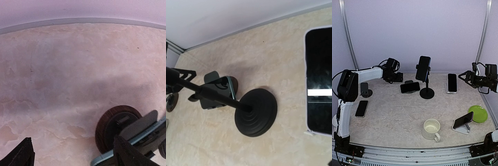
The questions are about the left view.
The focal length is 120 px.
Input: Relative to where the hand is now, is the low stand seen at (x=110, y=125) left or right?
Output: right
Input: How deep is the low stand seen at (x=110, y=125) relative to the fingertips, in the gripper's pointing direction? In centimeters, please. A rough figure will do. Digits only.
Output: 6
